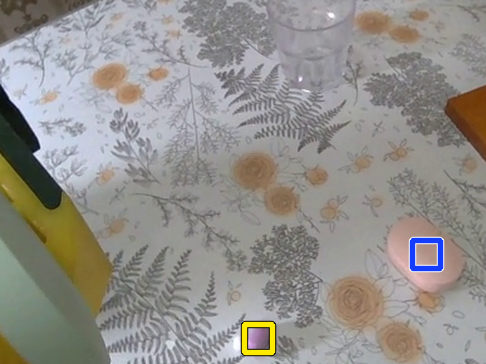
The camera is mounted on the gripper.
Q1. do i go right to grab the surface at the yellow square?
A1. no

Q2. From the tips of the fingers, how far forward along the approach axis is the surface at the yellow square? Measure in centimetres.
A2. about 17.9 centimetres

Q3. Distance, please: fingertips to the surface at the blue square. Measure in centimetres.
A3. about 29.3 centimetres

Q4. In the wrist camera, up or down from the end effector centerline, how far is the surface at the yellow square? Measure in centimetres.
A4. down by 20.9 centimetres

